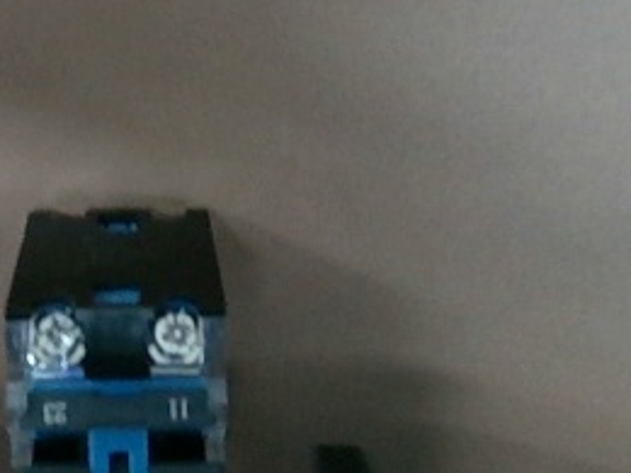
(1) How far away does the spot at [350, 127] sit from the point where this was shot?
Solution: 15.6 cm
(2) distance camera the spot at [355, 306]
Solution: 17.2 cm
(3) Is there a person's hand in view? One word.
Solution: No
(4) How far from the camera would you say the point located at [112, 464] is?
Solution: 13.8 cm
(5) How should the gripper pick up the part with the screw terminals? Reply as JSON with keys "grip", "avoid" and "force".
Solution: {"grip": "opposite sides of the housing", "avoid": "screw terminals and blue plastic tab", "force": "gentle"}
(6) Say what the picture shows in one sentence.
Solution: A black and blue electrical contact block with two silver screw terminals sits at the lower left on a plain grey-brown surface, with a small dark shape at the bottom edge.
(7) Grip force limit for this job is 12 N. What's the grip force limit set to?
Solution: 12 N
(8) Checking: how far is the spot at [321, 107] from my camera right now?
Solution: 15.3 cm
